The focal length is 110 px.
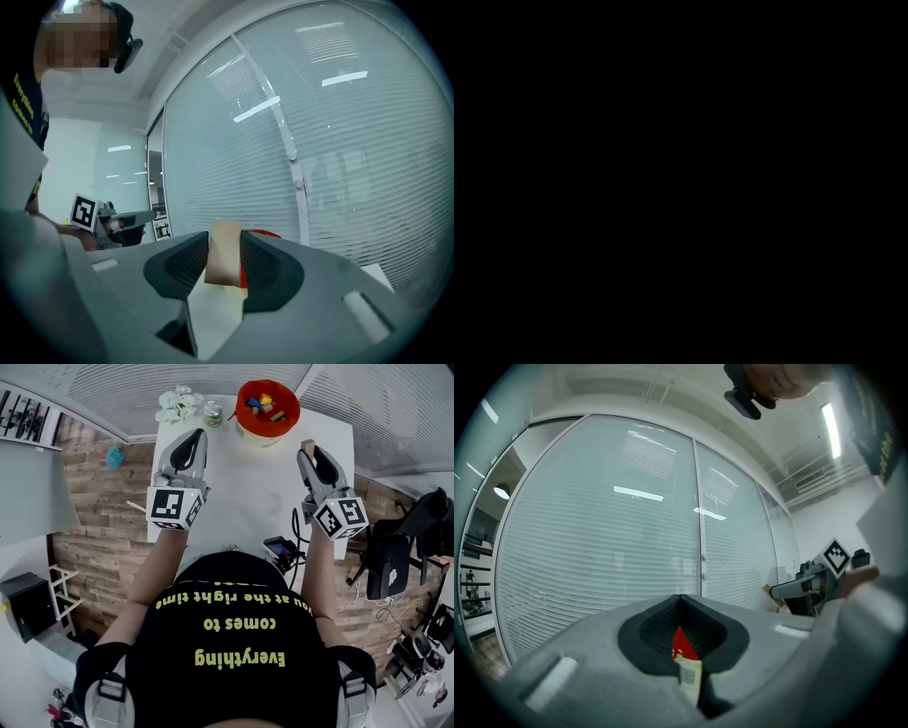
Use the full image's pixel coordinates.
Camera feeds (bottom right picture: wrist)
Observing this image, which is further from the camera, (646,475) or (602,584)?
(646,475)

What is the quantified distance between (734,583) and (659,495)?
675 mm

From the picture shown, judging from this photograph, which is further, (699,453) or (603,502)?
(699,453)

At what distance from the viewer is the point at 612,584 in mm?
348

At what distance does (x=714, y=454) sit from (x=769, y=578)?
138.6cm

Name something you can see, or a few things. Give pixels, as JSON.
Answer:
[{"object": "container", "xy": [681, 642]}]

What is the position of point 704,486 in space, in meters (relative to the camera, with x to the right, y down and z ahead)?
(0.162, -0.418, 0.690)

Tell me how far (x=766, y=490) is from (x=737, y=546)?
158.4 cm

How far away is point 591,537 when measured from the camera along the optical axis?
0.344 m

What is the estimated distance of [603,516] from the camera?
1.245 ft

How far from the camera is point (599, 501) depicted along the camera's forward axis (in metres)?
0.380

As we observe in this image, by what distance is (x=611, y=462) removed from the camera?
1.417ft

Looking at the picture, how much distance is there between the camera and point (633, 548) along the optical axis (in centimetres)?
41.1

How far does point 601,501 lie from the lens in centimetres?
38.4

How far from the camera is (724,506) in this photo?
73.2 cm

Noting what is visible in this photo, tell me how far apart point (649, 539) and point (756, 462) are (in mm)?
2961

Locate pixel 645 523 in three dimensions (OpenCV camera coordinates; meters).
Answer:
(-0.162, -0.096, 0.456)

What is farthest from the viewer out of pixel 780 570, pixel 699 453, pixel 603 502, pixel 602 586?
pixel 780 570
